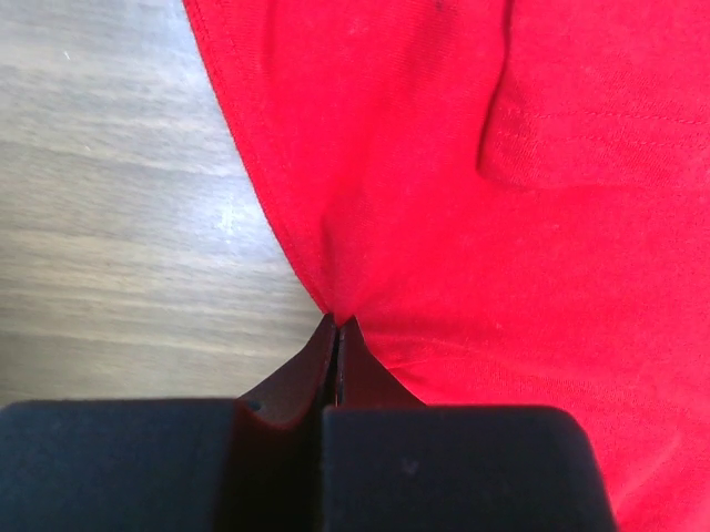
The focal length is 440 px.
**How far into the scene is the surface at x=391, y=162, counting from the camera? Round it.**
approx. 5 in

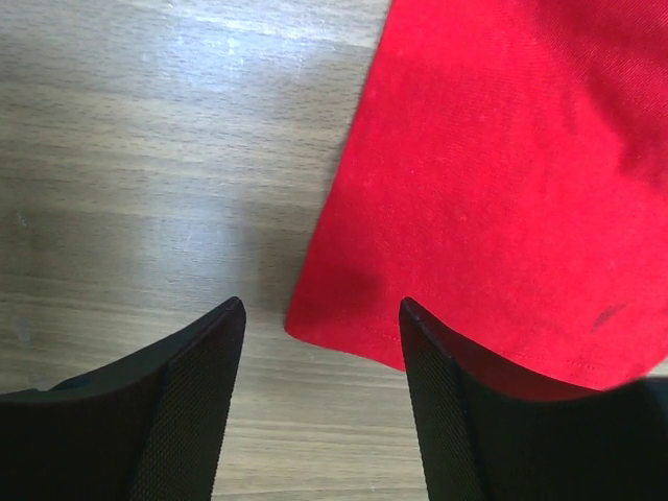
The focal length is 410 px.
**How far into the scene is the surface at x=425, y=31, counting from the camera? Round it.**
approx. 5 in

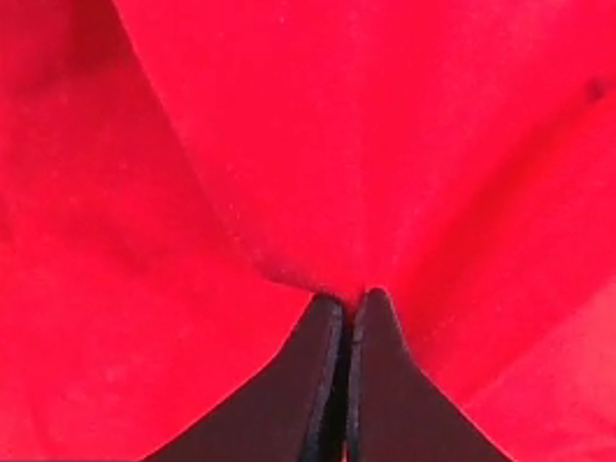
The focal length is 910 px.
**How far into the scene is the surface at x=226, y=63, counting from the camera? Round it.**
approx. 8 in

